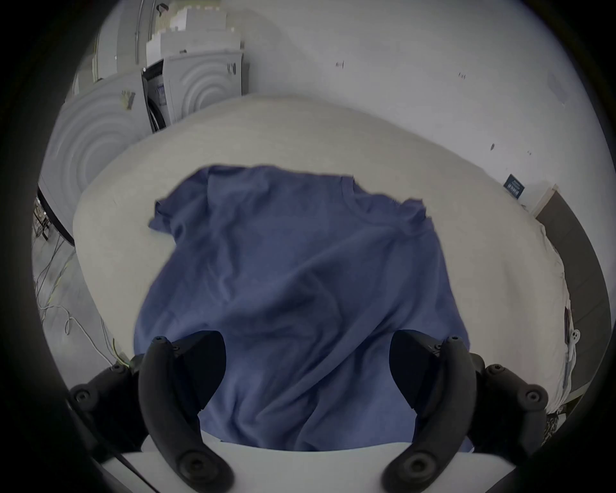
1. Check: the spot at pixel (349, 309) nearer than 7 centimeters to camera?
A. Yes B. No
B
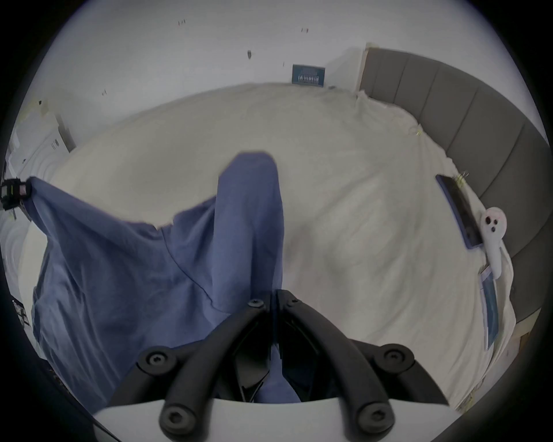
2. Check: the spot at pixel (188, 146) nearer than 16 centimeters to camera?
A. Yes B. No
B
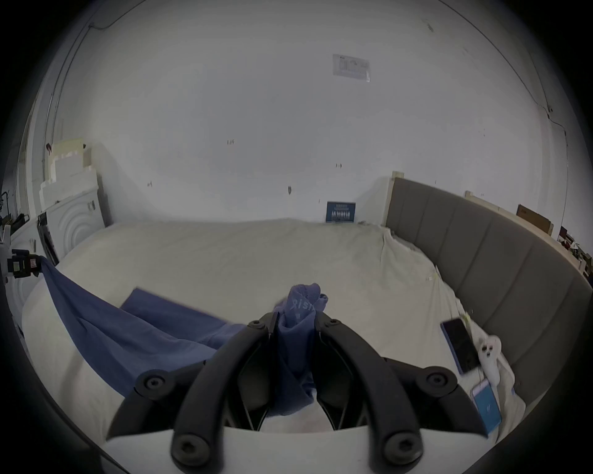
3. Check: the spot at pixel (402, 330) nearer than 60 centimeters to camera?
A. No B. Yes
B
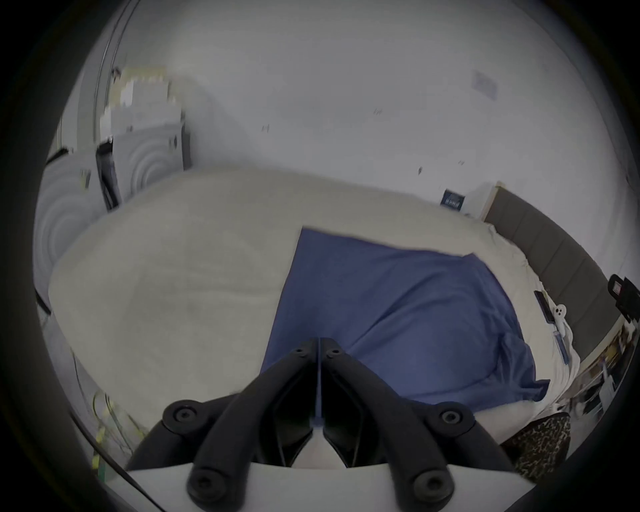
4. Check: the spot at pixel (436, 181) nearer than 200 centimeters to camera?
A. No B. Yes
B
